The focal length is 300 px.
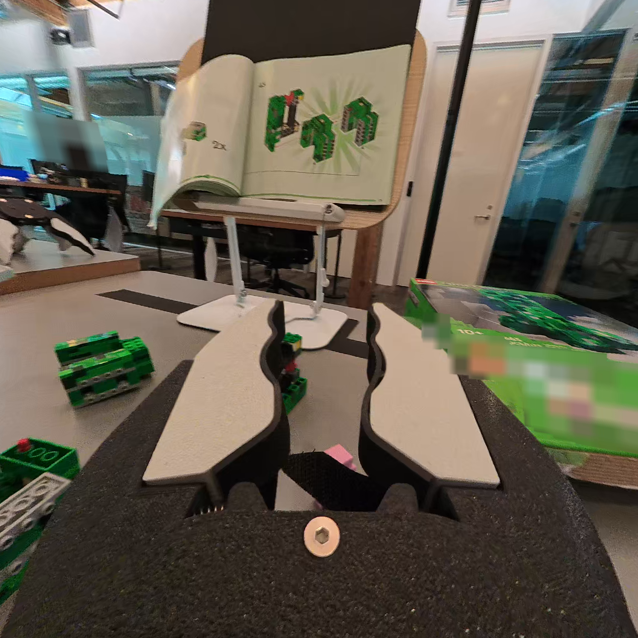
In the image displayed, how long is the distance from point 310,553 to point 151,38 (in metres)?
5.753

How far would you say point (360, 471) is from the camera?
0.666ft

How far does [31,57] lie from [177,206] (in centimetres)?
684.6

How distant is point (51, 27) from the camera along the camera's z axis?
4395 mm

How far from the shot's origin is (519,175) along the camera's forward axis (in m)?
3.283

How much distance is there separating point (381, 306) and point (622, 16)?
4.073 metres

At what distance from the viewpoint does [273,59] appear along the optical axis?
39.5 centimetres

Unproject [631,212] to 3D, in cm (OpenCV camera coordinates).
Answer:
(326.7, -110.6, 313.6)

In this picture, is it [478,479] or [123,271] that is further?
[123,271]

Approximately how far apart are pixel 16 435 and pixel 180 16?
534.8cm

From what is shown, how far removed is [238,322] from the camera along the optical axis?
0.110 metres

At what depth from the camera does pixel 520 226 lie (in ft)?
11.016

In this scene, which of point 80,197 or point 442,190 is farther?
point 80,197

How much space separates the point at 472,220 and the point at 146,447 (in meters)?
3.818

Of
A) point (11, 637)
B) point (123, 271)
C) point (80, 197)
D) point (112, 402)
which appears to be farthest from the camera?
point (80, 197)

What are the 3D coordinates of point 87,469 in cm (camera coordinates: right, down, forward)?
(-4.8, 3.1, 6.3)

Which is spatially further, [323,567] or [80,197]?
[80,197]

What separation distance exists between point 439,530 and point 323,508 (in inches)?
5.88

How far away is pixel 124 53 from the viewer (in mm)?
4212

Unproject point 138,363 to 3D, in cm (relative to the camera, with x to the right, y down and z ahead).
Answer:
(-16.7, 4.2, 28.4)

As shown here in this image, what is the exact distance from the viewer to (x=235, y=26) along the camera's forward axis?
41.2 cm

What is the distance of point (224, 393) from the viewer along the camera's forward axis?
0.264ft

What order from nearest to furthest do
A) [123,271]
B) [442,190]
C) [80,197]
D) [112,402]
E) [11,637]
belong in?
[11,637] < [112,402] < [123,271] < [442,190] < [80,197]
